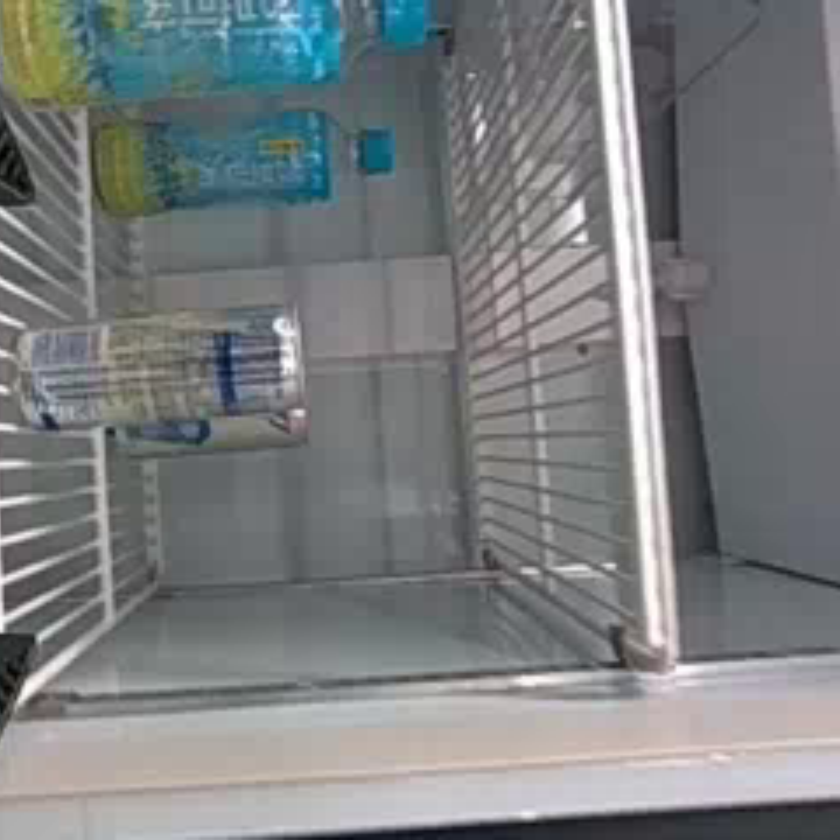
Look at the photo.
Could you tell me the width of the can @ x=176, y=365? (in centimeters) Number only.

4.9

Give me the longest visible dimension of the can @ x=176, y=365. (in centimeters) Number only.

13.2

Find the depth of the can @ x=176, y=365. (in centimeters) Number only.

34.8

